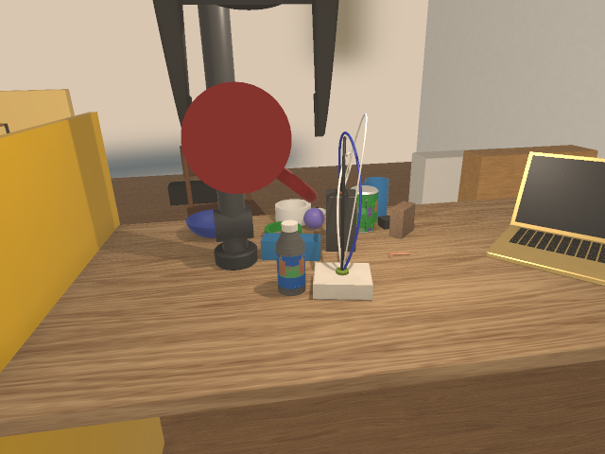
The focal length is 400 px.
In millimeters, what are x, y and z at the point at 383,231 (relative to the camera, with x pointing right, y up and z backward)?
(212, -11, -1046)

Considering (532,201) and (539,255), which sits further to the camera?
(532,201)

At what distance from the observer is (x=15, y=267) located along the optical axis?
63.3cm

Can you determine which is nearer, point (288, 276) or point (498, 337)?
point (498, 337)

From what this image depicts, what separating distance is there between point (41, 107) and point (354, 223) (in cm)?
200.1

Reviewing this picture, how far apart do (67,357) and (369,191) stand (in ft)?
2.360

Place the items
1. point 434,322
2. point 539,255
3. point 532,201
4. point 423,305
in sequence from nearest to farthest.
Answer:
point 434,322 < point 423,305 < point 539,255 < point 532,201

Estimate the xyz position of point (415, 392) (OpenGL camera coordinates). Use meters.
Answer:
(0.469, -0.688, -1.652)

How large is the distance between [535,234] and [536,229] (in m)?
0.037

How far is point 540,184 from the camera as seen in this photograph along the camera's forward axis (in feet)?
3.304

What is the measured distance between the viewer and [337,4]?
0.279m

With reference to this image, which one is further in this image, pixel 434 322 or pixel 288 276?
pixel 288 276

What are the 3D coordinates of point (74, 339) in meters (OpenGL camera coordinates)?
(-0.371, -0.182, -0.647)

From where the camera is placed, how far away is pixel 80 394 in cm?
53.4

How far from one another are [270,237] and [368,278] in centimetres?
26.1

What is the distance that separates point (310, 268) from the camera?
860 millimetres

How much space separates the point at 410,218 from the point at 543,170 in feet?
1.163

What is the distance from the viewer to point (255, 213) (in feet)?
7.893

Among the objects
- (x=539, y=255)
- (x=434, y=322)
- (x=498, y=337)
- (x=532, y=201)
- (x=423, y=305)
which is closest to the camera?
(x=498, y=337)

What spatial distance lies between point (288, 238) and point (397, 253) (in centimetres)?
30.5

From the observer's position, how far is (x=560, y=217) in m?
0.974

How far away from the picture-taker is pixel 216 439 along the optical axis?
1465mm

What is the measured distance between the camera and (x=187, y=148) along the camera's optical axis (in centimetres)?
23.9
